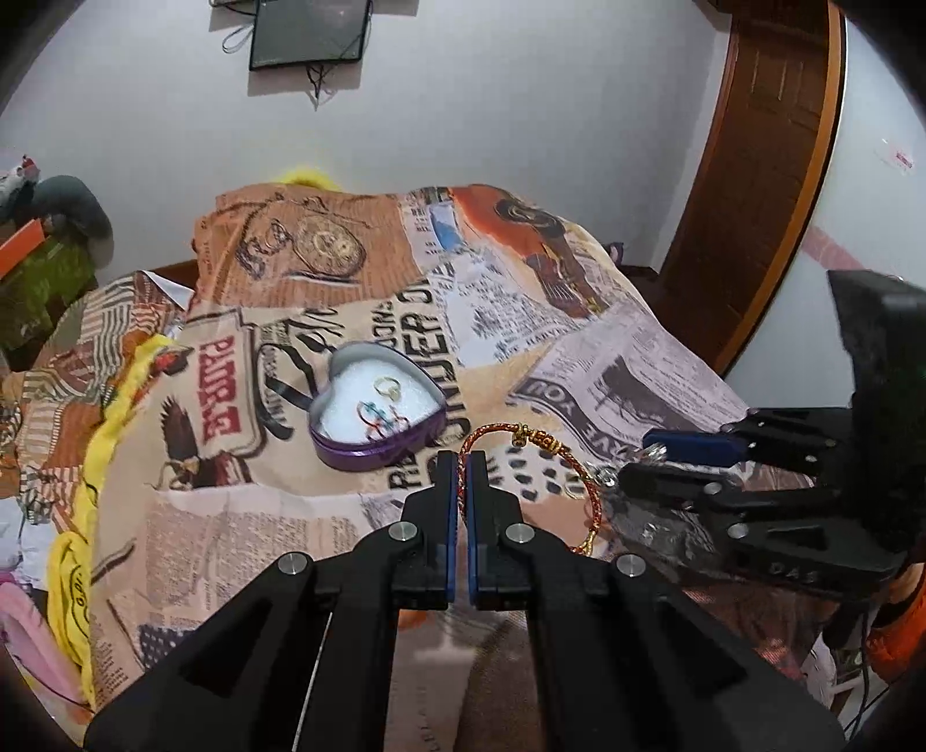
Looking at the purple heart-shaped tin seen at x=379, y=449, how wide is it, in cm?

About 9.2 centimetres.

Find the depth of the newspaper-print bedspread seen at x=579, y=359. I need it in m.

About 0.308 metres.

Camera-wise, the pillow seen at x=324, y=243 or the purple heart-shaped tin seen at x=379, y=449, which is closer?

The purple heart-shaped tin.

